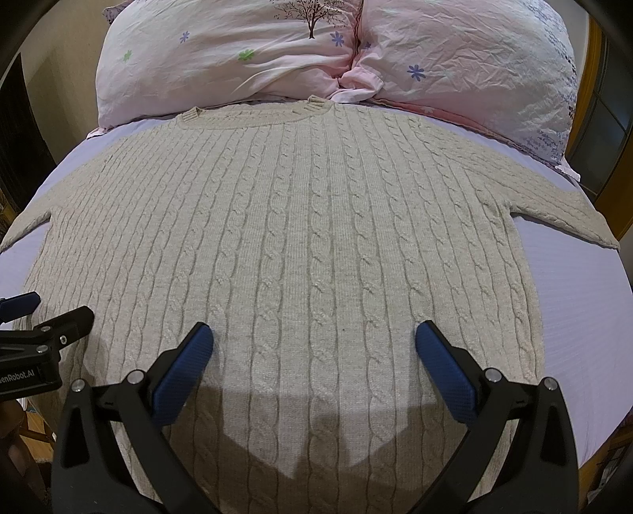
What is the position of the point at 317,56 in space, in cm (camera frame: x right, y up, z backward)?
(0.4, 25.9, -23.1)

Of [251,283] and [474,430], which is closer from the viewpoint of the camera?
[474,430]

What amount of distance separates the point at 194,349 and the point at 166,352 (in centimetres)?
1.3

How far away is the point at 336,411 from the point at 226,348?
5.7cm

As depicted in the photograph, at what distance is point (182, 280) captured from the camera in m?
0.120

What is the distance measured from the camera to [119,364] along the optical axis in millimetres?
90

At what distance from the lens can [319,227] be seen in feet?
0.462

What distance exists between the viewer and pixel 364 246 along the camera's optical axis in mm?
134

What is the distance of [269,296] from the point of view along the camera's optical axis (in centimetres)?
11.8

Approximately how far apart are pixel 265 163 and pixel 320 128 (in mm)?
72

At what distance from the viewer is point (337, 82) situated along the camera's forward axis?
0.832 ft

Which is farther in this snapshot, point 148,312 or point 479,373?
point 148,312

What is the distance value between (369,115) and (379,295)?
0.673 ft

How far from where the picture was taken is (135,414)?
0.043 m

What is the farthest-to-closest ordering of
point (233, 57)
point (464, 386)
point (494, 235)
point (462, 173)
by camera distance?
point (233, 57) → point (462, 173) → point (494, 235) → point (464, 386)

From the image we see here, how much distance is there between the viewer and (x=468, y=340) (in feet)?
0.340

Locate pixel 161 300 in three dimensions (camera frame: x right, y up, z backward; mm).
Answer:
(-85, -23, -113)

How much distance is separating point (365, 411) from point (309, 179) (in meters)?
0.146

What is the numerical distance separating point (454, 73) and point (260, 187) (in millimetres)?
287

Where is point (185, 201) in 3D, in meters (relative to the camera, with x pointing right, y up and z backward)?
(-0.093, 0.041, -0.154)

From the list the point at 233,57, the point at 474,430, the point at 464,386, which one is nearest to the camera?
the point at 474,430

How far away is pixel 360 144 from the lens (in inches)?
7.56

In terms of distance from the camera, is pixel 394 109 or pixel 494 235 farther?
pixel 394 109
